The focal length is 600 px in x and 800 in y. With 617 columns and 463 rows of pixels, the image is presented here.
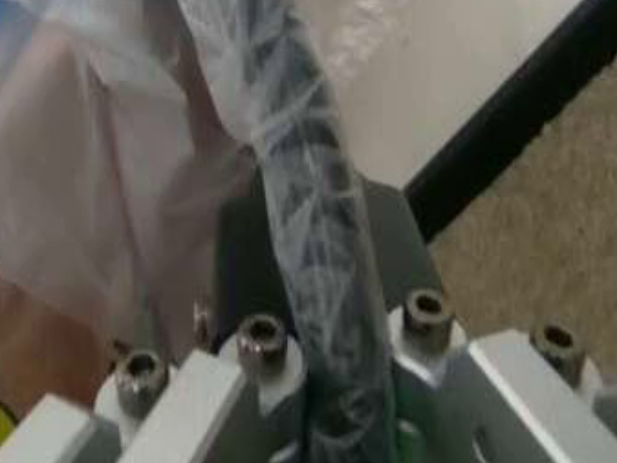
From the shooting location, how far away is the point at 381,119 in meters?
0.448

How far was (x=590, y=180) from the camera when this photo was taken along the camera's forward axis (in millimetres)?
444

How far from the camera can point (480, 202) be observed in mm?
498

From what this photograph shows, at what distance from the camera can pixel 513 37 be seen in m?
0.432

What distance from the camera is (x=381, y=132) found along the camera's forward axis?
17.84 inches

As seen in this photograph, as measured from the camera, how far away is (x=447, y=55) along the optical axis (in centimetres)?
43.0

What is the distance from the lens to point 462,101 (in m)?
0.453
